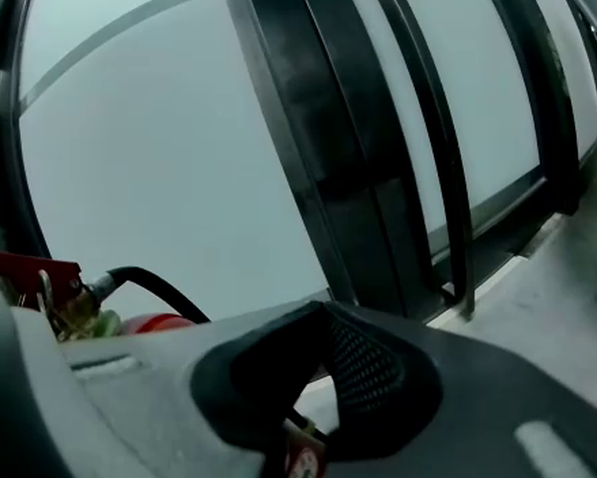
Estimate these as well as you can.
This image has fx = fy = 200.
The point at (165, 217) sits 32.6cm from the camera.
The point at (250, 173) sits 31.8cm from the camera.
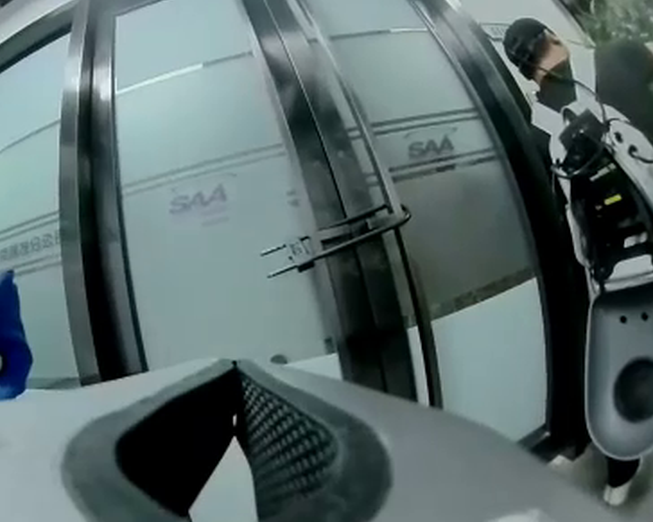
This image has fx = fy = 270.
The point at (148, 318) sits 70.2cm from the camera.
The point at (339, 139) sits 85.1cm from the camera.
